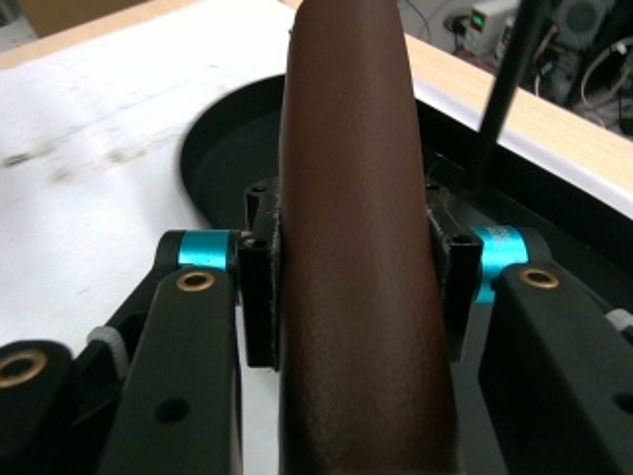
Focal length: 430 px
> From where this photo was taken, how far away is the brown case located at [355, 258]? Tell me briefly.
0.086 m or so.
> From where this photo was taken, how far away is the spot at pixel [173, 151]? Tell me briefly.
0.300 m or so.
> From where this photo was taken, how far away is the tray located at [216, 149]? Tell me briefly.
0.292 m or so.
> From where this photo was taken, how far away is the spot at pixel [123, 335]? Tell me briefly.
0.075 m or so.
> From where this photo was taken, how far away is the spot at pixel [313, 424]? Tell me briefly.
0.075 m or so.
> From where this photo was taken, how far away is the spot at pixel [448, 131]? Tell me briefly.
0.263 m or so.
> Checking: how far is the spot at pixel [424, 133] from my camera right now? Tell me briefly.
I'd say 0.280 m.
